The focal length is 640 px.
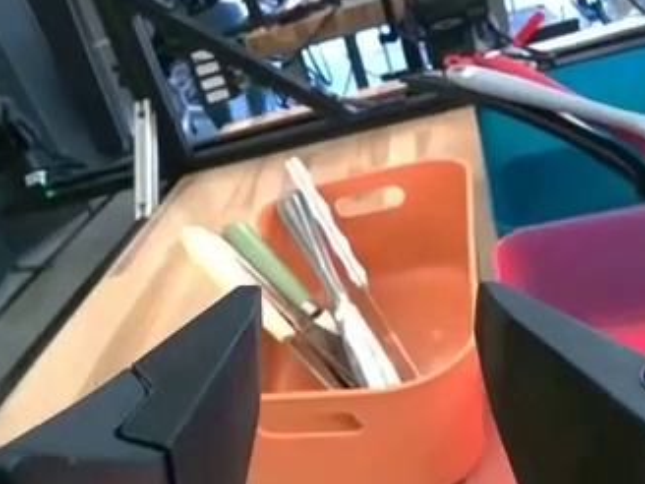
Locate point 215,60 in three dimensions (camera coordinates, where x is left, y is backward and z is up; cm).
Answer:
(12.6, -74.3, 21.5)

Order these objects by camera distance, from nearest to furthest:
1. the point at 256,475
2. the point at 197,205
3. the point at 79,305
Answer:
the point at 256,475 → the point at 79,305 → the point at 197,205

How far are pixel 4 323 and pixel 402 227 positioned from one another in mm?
2620

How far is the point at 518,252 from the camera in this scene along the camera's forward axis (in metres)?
0.333

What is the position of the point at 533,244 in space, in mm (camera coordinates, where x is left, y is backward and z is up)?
(-109, -330, -1)

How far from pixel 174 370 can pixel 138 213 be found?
0.690m

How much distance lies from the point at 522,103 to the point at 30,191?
26.96 inches

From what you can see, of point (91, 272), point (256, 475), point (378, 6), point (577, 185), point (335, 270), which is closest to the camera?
point (256, 475)

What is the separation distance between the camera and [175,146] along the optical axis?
2.637 feet

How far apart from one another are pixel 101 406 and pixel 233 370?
19 mm

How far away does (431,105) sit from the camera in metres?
0.734

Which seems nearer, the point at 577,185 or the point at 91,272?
the point at 577,185

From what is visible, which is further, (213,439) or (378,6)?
(378,6)

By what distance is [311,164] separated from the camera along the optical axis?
2.345 feet

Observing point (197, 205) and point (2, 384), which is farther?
point (197, 205)

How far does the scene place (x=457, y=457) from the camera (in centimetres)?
27.3

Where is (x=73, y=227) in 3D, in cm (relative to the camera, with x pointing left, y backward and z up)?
(136.2, -349.9, 8.4)

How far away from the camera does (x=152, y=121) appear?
2.541 ft

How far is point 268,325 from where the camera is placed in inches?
14.09

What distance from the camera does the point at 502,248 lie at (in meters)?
0.329

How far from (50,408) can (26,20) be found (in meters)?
3.369

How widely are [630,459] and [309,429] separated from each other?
20.8 cm

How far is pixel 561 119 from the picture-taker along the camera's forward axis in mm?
448
